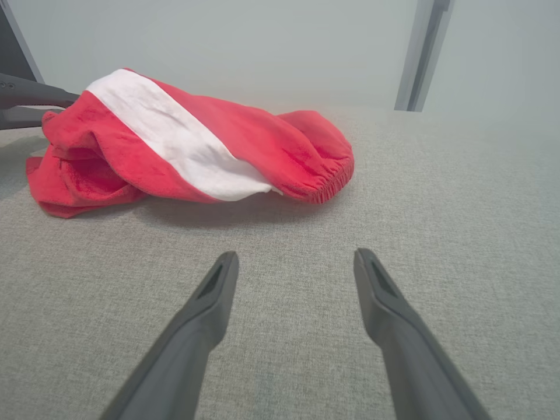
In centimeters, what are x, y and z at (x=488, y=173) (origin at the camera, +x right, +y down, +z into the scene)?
(21.1, -3.7, 27.9)

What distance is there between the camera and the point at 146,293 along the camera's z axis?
7.19 inches

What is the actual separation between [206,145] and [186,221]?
2.48 inches

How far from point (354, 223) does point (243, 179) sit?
0.301ft

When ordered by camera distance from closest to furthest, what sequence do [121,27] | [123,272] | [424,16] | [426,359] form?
[426,359], [123,272], [424,16], [121,27]

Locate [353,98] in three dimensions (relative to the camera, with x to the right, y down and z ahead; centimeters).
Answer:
(17.8, -27.0, 68.4)

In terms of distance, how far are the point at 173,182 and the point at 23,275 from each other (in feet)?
0.392

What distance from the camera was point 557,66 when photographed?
0.529m

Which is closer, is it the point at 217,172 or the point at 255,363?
the point at 255,363

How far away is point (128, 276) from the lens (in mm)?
191

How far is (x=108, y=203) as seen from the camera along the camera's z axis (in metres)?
0.222

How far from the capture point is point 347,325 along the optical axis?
0.167 m

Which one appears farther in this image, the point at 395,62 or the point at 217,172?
the point at 395,62

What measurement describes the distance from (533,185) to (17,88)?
1.598ft

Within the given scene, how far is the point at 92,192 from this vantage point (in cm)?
21.4

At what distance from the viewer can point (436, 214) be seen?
0.230 m

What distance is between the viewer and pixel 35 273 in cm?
19.5

